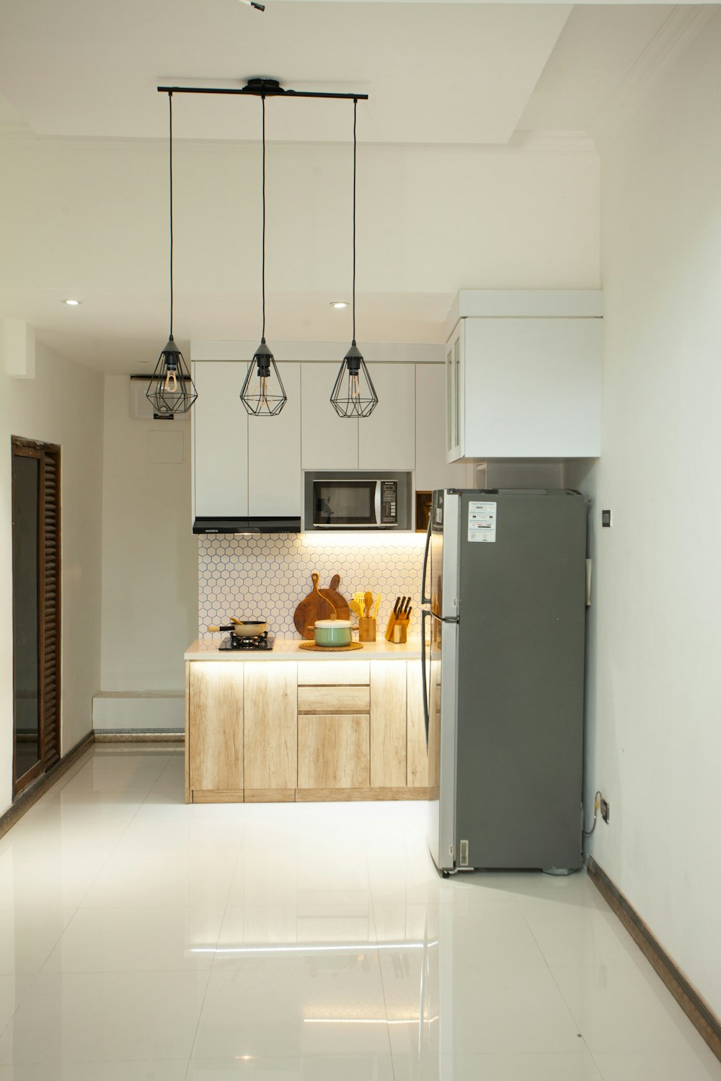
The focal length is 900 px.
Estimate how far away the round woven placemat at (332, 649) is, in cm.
520.7
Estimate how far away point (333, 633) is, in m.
5.20
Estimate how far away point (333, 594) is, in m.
5.63
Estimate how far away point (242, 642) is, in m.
5.22
